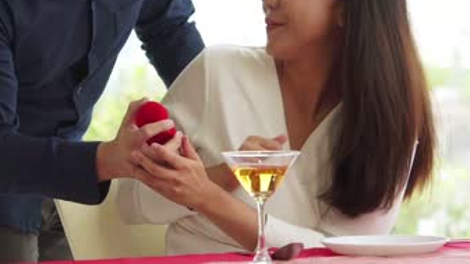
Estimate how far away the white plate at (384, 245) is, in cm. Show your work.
Endpoints: (322, 243), (446, 243)
Real span ≈ 18.9 cm
Span in the image = 446 − 322 = 124 px
Focal length ≈ 1340 px
Depth = focal length × real span ÷ span in the image = 1340 × 18.9 ÷ 124 = 204.2 cm
